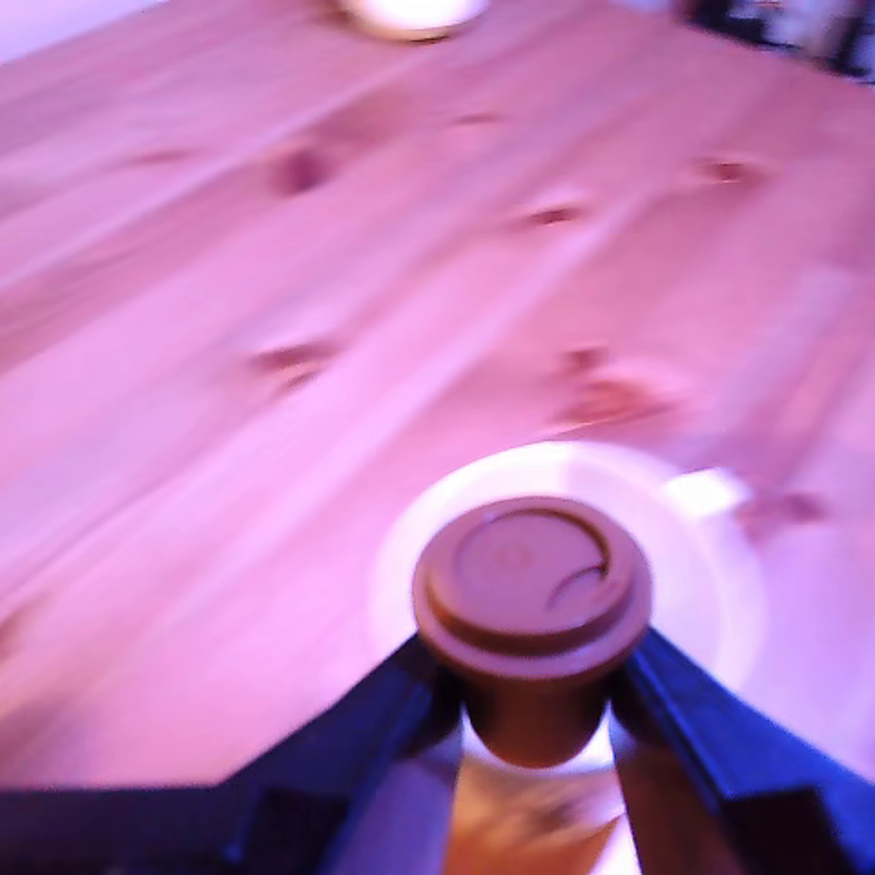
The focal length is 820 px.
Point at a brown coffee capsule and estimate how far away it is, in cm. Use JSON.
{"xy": [531, 591], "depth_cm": 9.4}
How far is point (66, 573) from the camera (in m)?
0.274
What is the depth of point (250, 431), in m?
0.319
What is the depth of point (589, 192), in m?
0.439
